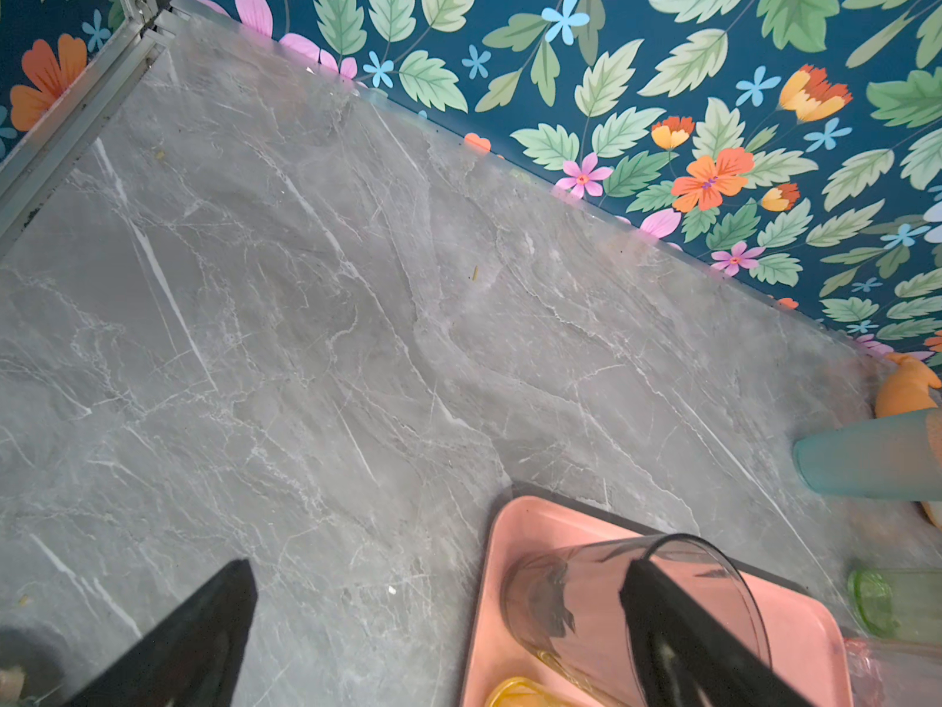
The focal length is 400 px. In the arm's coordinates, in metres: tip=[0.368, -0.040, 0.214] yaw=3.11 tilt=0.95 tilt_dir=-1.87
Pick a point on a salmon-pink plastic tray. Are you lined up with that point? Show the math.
Salmon-pink plastic tray: at (534, 526)
Where the gripper would land, going straight down: (344, 559)
Error right in the picture ≈ 0.144 m
Error up in the picture ≈ 0.022 m
Picture right, in the arm's axes = (cos(yaw), sin(yaw)) = (cos(3.11), sin(3.11)) = (-1.000, 0.032)
Picture up, in the arm's axes = (-sin(yaw), cos(yaw)) = (-0.032, -1.000)
Move = error right × picture right + error up × picture up = 0.144 × (-1.000, 0.032) + 0.022 × (-0.032, -1.000) = (-0.145, -0.017) m
Target = tip + move = (0.368, -0.040) + (-0.145, -0.017) = (0.223, -0.057) m
Distance to move = √((-0.145)² + (-0.017)²) = 0.146 m
Lined up (within 0.02 m)? 0.146 ≥ 0.02, so no
